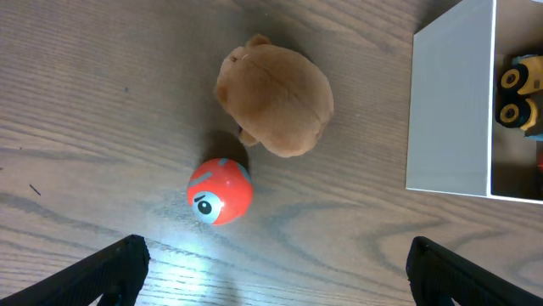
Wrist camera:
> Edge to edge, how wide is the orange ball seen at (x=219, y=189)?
about 5.4cm
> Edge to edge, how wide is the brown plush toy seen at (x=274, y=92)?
about 10.1cm
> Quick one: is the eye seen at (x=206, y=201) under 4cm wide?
yes
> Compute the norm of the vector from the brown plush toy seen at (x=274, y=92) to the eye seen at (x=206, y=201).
about 10.2cm
